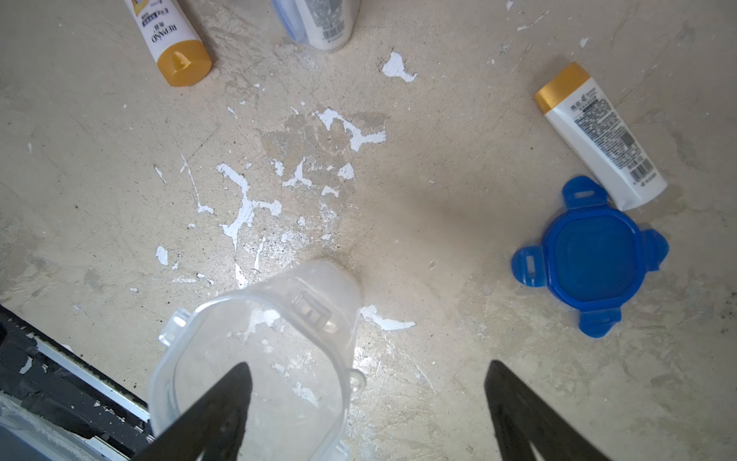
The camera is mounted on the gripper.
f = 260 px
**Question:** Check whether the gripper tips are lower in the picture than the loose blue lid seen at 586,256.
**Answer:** yes

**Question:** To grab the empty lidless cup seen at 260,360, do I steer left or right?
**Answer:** left

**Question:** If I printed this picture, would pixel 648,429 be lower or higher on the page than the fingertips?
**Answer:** lower

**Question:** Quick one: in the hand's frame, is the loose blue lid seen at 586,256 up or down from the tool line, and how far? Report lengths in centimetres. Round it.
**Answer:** 3 down

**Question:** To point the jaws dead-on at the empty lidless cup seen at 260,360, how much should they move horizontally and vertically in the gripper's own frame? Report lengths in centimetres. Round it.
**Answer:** 10 left, then 12 down

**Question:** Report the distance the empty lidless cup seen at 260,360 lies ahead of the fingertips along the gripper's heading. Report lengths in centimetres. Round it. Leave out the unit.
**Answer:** 10

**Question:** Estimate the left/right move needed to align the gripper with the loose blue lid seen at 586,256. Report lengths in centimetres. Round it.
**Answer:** 19 right

